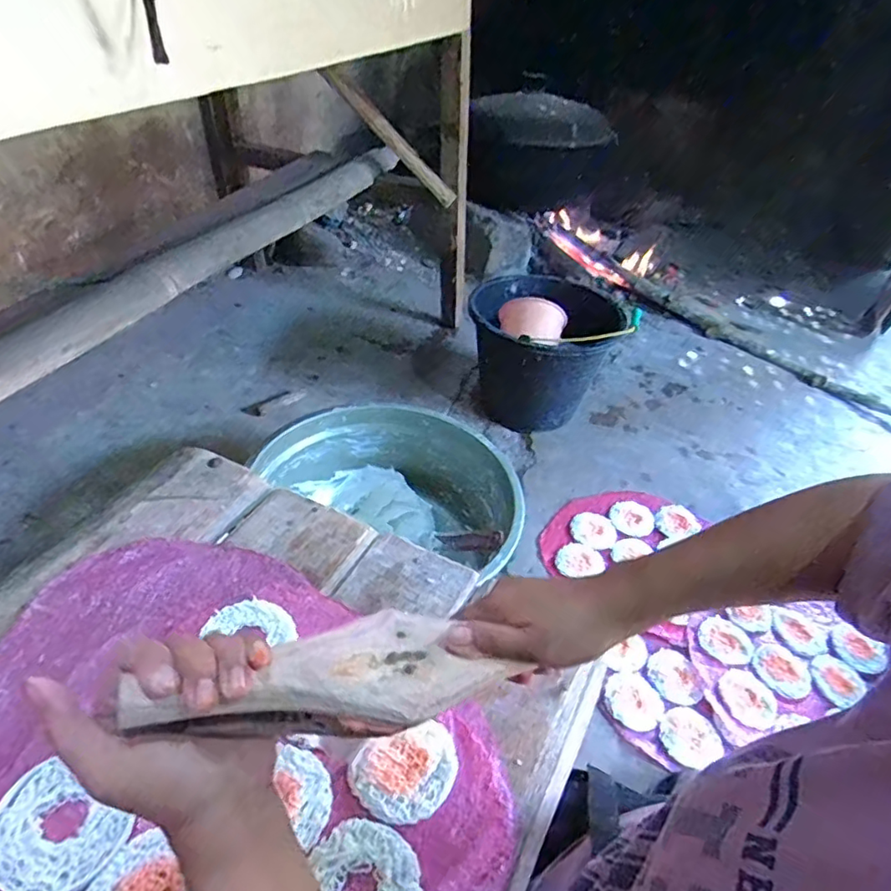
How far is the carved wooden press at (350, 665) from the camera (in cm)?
33.6
